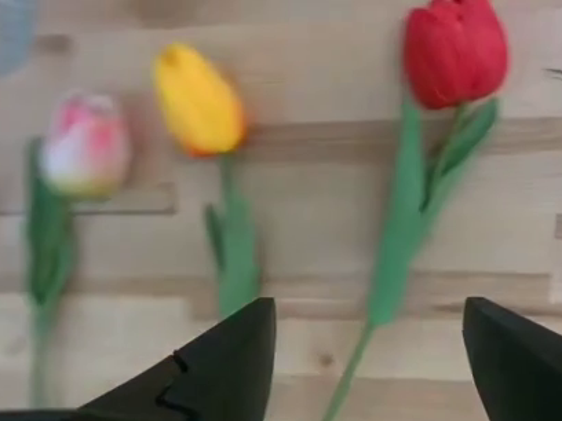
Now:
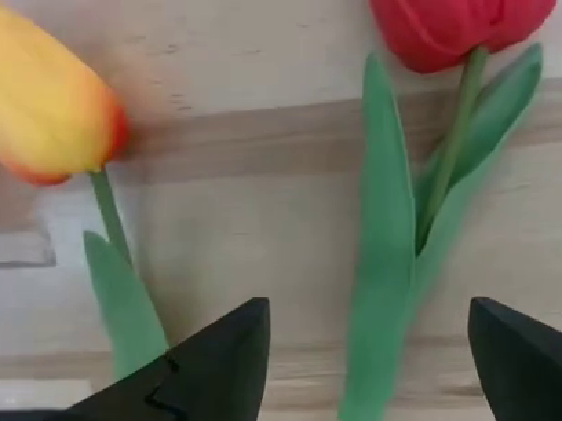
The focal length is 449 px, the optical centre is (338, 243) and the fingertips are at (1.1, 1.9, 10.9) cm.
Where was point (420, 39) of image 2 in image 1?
[434, 92]
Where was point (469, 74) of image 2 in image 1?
[456, 112]
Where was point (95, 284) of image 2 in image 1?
[209, 229]
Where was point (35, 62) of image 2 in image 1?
[212, 86]
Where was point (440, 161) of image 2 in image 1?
[438, 160]
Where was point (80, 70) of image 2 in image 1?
[232, 92]
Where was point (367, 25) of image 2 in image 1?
[399, 78]
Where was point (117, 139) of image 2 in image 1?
[243, 135]
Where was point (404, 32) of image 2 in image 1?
[423, 87]
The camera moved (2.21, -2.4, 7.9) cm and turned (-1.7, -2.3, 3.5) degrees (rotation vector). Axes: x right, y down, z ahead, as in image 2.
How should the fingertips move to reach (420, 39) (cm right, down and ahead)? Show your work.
In image 1: (434, 92)
Lens distortion: small
Corrected for the turn = (434, 92) rotated by (1.7, 2.3, -3.5) degrees = (444, 69)
Parallax in y = 69 − 39 = 30 px
Pixels from centre = 69 − 243 = -174 px
Depth = (focal length × move down − pixels from centre × move ahead) ÷ parallax = (449 × (-2.4) − (-174) × 7.9) ÷ 30 = (-1077.6 − (-1374.6)) ÷ 30 = 297 ÷ 30 = 9.9 cm
Right of the camera = (x − centre x) × depth ÷ focal length = (420 − 338) × 9.9 ÷ 449 = 1.8 cm
Down from the camera = (y − centre y) × depth ÷ focal length = (39 − 243) × 9.9 ÷ 449 = -4.5 cm
From the fingertips = (right, down, depth) − fingertips = (1.8, -4.5, 9.9) − (1.1, 1.9, 10.9) = (0.7, -6.4, -1.0) cm
If I closed now, would that point be between the fingertips? no
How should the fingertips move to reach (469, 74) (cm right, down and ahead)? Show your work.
In image 1: (456, 112)
Lens distortion: small
Corrected for the turn = (456, 112) rotated by (1.7, 2.3, -3.5) degrees = (468, 88)
Parallax in y = 88 − 74 = 14 px
Pixels from centre = 88 − 243 = -155 px
Depth = (focal length × move down − pixels from centre × move ahead) ÷ parallax = (449 × (-2.4) − (-155) × 7.9) ÷ 14 = (-1077.6 − (-1224.5)) ÷ 14 = 146.9 ÷ 14 = 10.5 cm
Right of the camera = (x − centre x) × depth ÷ focal length = (469 − 338) × 10.5 ÷ 449 = 3.1 cm
Down from the camera = (y − centre y) × depth ÷ focal length = (74 − 243) × 10.5 ÷ 449 = -4.0 cm
From the fingertips = (right, down, depth) − fingertips = (3.1, -4.0, 10.5) − (1.1, 1.9, 10.9) = (2.0, -5.9, -0.4) cm
If I closed now, would that point be between the fingertips? no
